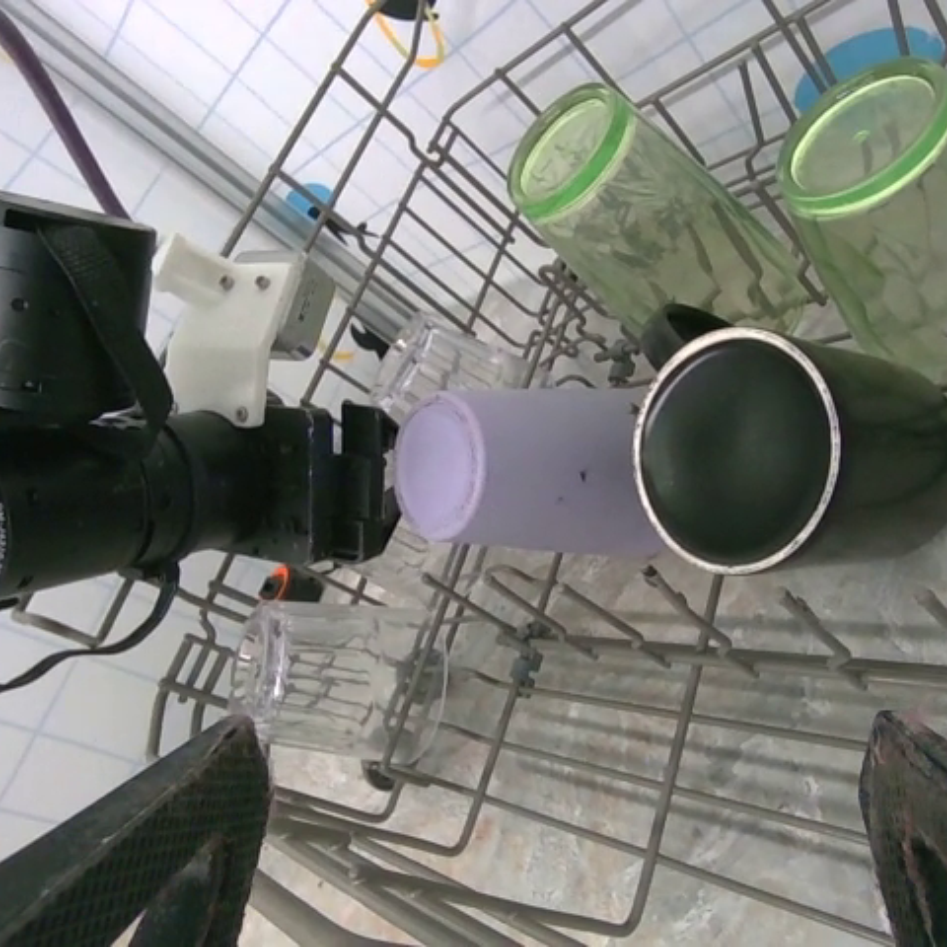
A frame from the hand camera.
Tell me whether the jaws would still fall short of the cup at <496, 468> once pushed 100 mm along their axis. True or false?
True.
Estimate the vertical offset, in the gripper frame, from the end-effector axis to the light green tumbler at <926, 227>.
In the gripper's frame, the vertical correction needed to align with the light green tumbler at <926, 227> is 35 mm up.
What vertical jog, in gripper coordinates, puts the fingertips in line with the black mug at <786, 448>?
The gripper's vertical error to the black mug at <786, 448>, expressed in its own frame, is 22 mm down.
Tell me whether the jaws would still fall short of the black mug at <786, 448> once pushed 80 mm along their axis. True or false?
True.
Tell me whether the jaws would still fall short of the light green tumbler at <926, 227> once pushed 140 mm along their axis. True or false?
True.
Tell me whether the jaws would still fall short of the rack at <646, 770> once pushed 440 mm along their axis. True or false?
False.
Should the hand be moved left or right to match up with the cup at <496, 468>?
The lateral correction needed for the cup at <496, 468> is to the left.
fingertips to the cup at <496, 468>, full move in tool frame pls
The TCP reaches the cup at <496, 468> after a tool-frame translation of 24 mm left, 55 mm down and 197 mm forward.
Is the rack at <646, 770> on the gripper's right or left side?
Relative to the end effector, the rack at <646, 770> falls on the right.
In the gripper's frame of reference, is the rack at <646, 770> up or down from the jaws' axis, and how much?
For the arm to point straight at the rack at <646, 770>, its up/down shift in the end effector's frame is 205 mm down.
